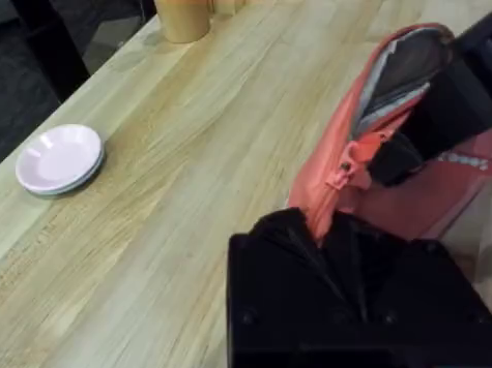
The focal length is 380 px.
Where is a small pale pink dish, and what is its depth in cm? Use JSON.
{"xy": [59, 159], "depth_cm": 35.2}
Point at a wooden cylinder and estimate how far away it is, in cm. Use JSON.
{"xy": [183, 20], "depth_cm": 43.1}
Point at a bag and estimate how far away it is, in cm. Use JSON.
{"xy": [409, 202], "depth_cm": 21.4}
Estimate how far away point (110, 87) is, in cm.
42.3
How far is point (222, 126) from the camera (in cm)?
35.9
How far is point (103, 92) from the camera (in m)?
0.418
